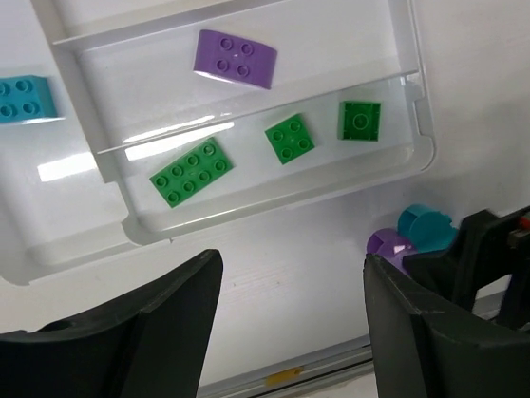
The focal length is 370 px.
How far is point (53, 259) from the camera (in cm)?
33.0
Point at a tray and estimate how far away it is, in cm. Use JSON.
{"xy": [294, 191], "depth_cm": 34.1}
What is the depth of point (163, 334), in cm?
9.1
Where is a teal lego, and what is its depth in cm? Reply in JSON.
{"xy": [24, 98], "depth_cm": 27.9}
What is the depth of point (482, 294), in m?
0.400
